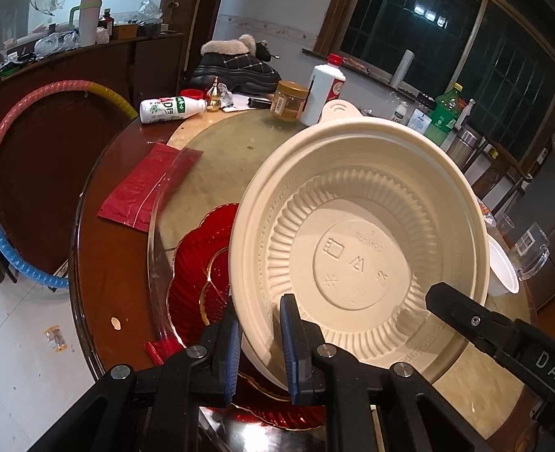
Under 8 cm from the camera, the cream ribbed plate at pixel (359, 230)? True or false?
False
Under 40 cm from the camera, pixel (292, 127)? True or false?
False
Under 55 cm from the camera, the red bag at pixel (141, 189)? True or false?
True
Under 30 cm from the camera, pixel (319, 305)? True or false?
True
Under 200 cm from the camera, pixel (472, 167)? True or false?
True
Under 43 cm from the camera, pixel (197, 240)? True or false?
True
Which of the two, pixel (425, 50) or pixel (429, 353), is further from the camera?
Pixel (425, 50)
